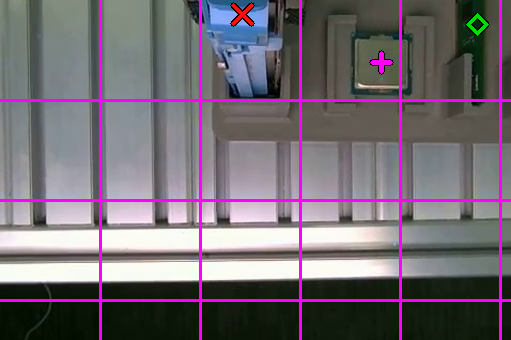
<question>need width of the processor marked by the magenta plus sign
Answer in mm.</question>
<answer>35 mm.</answer>
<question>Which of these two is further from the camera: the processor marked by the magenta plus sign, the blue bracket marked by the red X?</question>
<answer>The processor.</answer>
